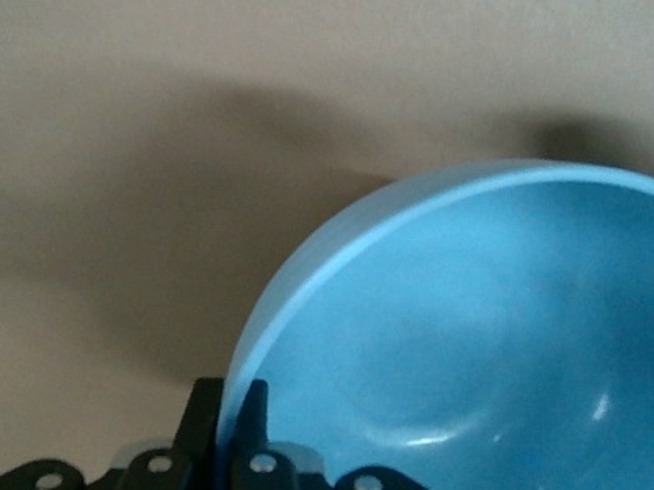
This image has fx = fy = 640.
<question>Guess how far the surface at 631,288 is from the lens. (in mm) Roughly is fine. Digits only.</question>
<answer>175</answer>
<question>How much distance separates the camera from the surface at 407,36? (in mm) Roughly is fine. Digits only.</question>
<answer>235</answer>
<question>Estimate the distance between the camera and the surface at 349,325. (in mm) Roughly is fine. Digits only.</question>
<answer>184</answer>
